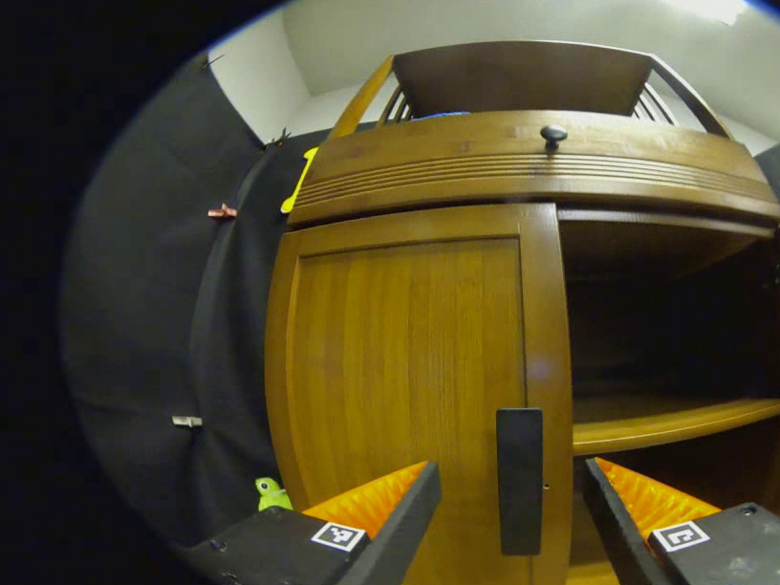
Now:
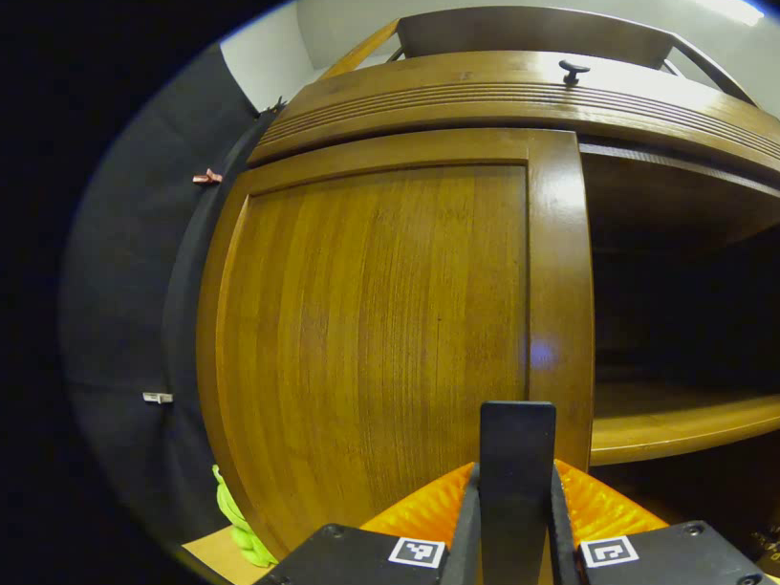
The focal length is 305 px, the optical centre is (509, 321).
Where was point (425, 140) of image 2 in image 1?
[441, 218]
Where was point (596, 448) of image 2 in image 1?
[581, 442]
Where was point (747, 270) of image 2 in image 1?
[720, 289]
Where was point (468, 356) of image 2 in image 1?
[487, 380]
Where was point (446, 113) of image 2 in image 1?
[454, 191]
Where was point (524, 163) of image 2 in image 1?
[517, 237]
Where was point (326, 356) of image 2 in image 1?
[384, 384]
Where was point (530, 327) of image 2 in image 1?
[527, 359]
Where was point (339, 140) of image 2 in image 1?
[369, 211]
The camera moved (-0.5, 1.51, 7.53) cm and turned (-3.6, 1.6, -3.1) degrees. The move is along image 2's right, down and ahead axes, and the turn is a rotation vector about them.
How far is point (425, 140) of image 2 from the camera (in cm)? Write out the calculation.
In image 1: (441, 218)
Lens distortion: too large to triangulate
Depth by eye ≈ 16.4 cm
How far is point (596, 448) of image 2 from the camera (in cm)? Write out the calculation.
In image 1: (581, 442)
Lens distortion: too large to triangulate
Depth by eye ≈ 16.2 cm
